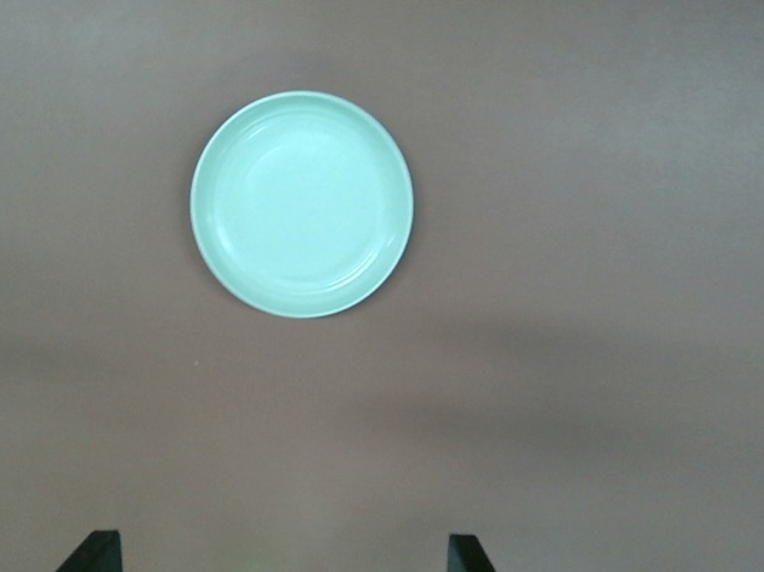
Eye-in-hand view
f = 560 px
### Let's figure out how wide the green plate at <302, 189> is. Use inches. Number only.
7.8

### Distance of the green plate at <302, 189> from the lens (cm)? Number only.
51.1

